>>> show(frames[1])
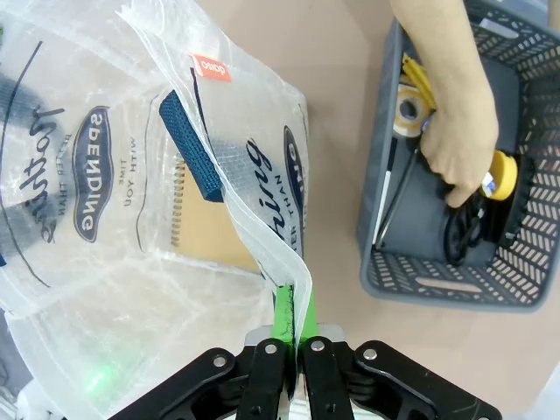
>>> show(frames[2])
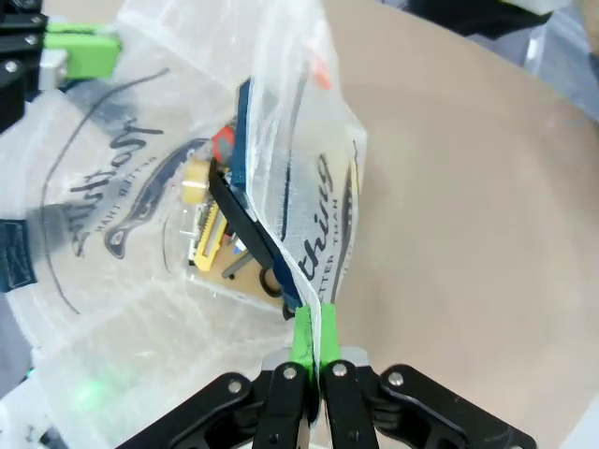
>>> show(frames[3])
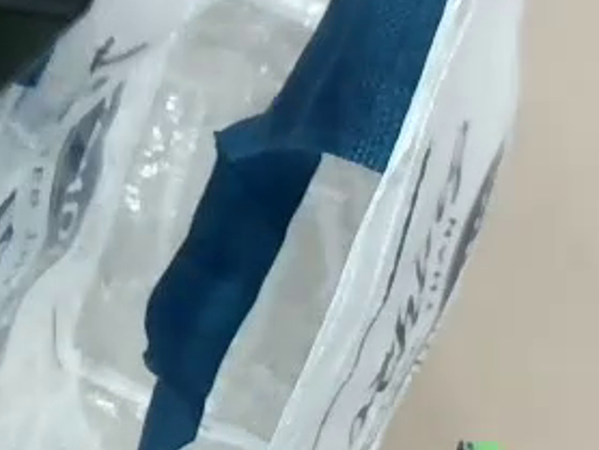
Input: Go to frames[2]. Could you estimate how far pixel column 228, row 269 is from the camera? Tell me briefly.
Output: The depth of pixel column 228, row 269 is 38.9 cm.
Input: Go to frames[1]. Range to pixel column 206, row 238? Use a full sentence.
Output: The photo places pixel column 206, row 238 at a depth of 39.5 cm.
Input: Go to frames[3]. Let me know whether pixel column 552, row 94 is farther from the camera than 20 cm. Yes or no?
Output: yes
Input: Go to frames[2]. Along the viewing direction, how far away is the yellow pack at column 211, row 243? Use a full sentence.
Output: The distance from the camera to the yellow pack at column 211, row 243 is 38.3 cm.
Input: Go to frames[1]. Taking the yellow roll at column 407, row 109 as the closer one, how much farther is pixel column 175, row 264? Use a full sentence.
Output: Along the optical axis, pixel column 175, row 264 is offset behind the yellow roll at column 407, row 109 by 5.4 cm.
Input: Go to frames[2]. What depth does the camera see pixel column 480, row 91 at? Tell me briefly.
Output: The depth of pixel column 480, row 91 is 36.0 cm.
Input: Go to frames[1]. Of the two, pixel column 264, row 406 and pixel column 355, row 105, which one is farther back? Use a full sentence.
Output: Of the two, pixel column 264, row 406 and pixel column 355, row 105, the farther is pixel column 355, row 105.
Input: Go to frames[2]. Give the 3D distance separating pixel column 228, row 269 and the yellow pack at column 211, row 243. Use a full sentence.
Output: Between pixel column 228, row 269 and the yellow pack at column 211, row 243, the distance is 3.7 cm.
